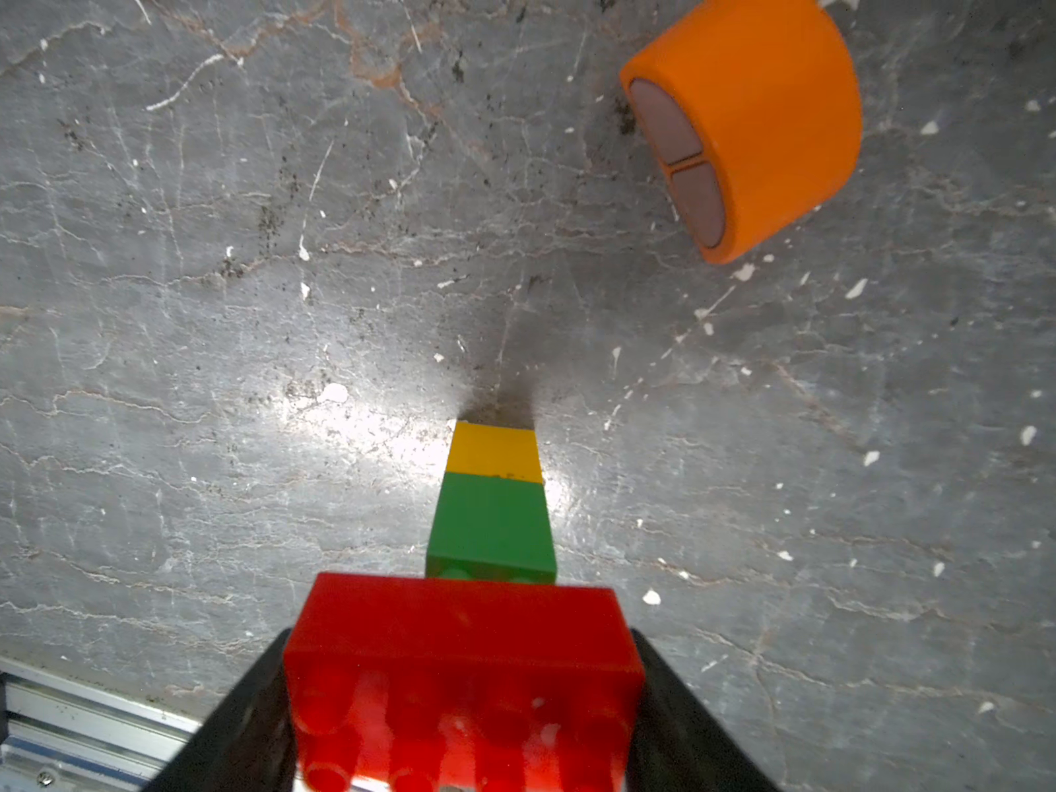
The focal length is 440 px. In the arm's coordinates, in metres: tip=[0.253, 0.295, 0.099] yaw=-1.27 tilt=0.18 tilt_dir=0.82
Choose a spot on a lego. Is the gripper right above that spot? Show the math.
Lego: pixel (455, 683)
Going straight down, the gripper lands at: (467, 650)
Error right in the image ≈ -0.001 m
Error up in the image ≈ 0.010 m, ignoring height (the point only appears below the landing spot because of the viewpoint)
Image right, in the arm's axes = (cos(yaw), sin(yaw)) = (cos(-1.27), sin(-1.27)) = (0.296, -0.955)
Image up, in the arm's axes = (-sin(yaw), cos(yaw)) = (0.955, 0.296)
Move = error right × image right + error up × image up = -0.001 × (0.296, -0.955) + 0.010 × (0.955, 0.296) = (0.009, 0.004) m
Target = tip + move = (0.253, 0.295) + (0.009, 0.004) = (0.262, 0.299) m
Length of the move = √(0.009² + 0.004²) = 0.010 m
Lined up (within 0.02 m)? 0.010 < 0.02, so yes
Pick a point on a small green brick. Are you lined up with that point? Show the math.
Small green brick: pixel (490, 534)
Going straight down, the gripper lands at: (467, 650)
Error right in the image ≈ 0.004 m
Error up in the image ≈ 0.012 m
Image right, in the arm's axes = (cos(yaw), sin(yaw)) = (cos(-1.27), sin(-1.27)) = (0.296, -0.955)
Image up, in the arm's axes = (-sin(yaw), cos(yaw)) = (0.955, 0.296)
Move = error right × image right + error up × image up = 0.004 × (0.296, -0.955) + 0.012 × (0.955, 0.296) = (0.013, 0.000) m
Target = tip + move = (0.253, 0.295) + (0.013, 0.000) = (0.266, 0.295) m
Length of the move = √(0.013² + 0.000²) = 0.013 m
Lined up (within 0.02 m)? 0.013 < 0.02, so yes
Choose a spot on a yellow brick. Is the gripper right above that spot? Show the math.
Yellow brick: pixel (494, 452)
Going straight down, the gripper lands at: (467, 650)
Error right in the image ≈ 0.003 m
Error up in the image ≈ 0.015 m
Image right, in the arm's axes = (cos(yaw), sin(yaw)) = (cos(-1.27), sin(-1.27)) = (0.296, -0.955)
Image up, in the arm's axes = (-sin(yaw), cos(yaw)) = (0.955, 0.296)
Move = error right × image right + error up × image up = 0.003 × (0.296, -0.955) + 0.015 × (0.955, 0.296) = (0.015, 0.002) m
Target = tip + move = (0.253, 0.295) + (0.015, 0.002) = (0.268, 0.297) m
Length of the move = √(0.015² + 0.002²) = 0.015 m
Lined up (within 0.02 m)? 0.015 < 0.02, so yes
